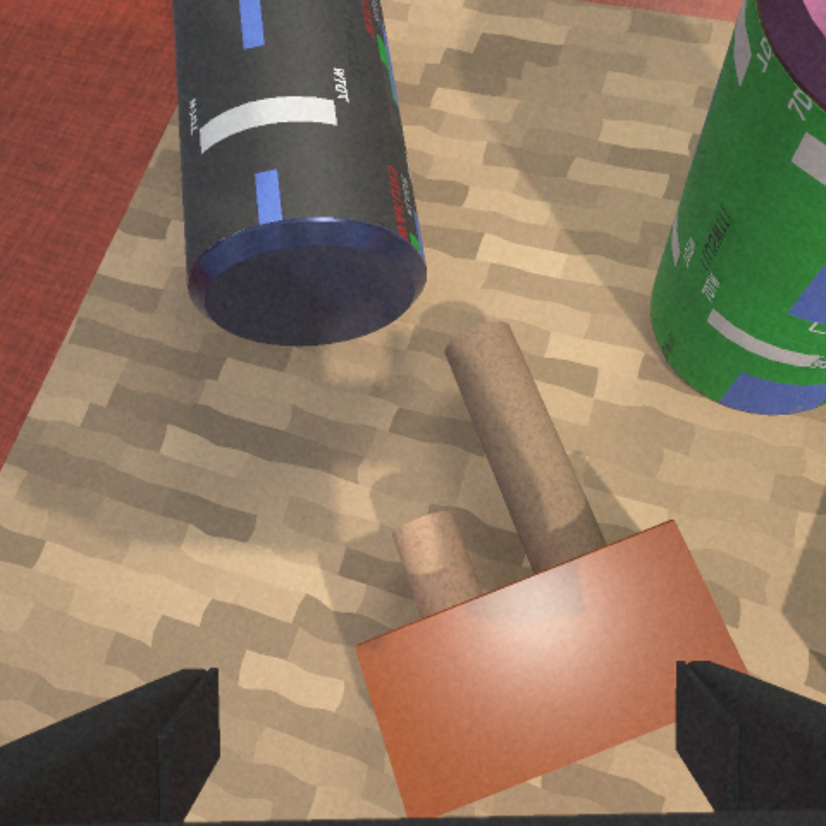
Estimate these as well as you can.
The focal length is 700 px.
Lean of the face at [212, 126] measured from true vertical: 66°
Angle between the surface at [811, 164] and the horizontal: 90°
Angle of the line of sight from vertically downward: 20°
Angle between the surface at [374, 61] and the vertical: 25°
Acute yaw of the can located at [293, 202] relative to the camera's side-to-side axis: 82°
